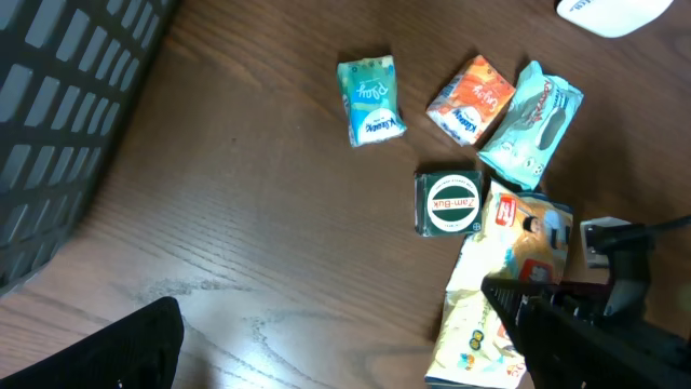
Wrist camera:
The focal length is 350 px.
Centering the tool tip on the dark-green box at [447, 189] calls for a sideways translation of 10 cm right.
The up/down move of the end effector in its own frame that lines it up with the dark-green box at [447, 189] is 7 cm down.
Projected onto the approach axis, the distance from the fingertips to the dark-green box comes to 24 cm.
